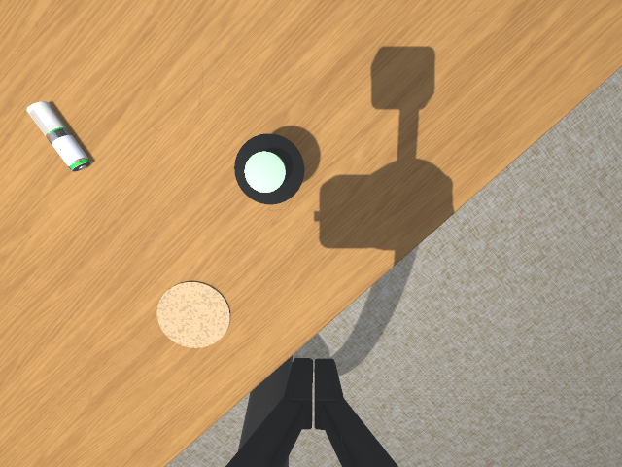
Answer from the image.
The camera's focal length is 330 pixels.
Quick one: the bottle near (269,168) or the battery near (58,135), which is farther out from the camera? The battery
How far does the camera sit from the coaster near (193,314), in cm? Approximately 40.7 centimeters
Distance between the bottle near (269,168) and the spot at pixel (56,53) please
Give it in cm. Approximately 28.2 centimeters
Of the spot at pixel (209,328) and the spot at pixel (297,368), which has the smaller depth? The spot at pixel (297,368)
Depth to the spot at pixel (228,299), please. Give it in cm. Approximately 40.8 centimeters
